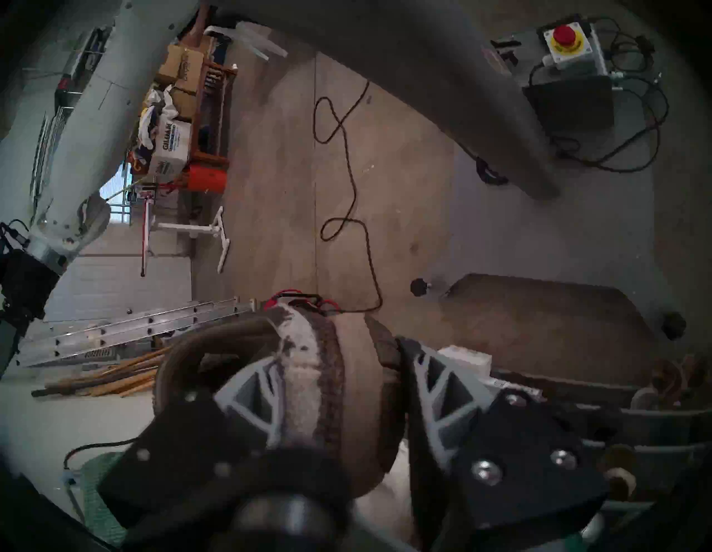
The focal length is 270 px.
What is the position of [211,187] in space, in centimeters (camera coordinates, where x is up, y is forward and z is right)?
(88.8, 264.3, -146.5)

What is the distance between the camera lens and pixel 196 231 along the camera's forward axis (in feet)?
8.393

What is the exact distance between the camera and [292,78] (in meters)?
1.737

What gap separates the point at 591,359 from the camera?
628mm

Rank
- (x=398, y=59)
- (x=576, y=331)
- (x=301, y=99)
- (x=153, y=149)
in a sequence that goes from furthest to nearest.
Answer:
(x=153, y=149) > (x=301, y=99) > (x=576, y=331) > (x=398, y=59)

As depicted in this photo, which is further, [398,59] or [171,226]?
[171,226]

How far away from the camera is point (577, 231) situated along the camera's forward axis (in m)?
0.600

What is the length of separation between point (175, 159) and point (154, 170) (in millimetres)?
314

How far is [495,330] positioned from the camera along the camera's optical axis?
833 mm

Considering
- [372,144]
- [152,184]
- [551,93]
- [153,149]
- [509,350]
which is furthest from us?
[152,184]

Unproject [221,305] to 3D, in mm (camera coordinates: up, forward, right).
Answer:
(-245, 2063, -1044)

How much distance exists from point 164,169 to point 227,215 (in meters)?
0.752

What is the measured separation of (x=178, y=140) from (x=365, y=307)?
2.434 m

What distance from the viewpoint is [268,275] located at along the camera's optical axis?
2004 millimetres

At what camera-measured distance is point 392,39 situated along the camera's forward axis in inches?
7.56

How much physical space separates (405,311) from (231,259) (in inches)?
81.23

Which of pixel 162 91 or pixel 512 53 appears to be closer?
pixel 512 53

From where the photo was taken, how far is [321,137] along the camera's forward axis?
149.0 centimetres

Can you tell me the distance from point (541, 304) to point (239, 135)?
276.0 cm

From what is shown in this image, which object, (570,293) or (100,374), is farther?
(100,374)

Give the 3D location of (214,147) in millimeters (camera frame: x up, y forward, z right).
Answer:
(1323, 2645, -1458)

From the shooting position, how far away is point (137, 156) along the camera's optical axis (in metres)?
2.182

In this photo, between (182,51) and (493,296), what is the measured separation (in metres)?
3.358
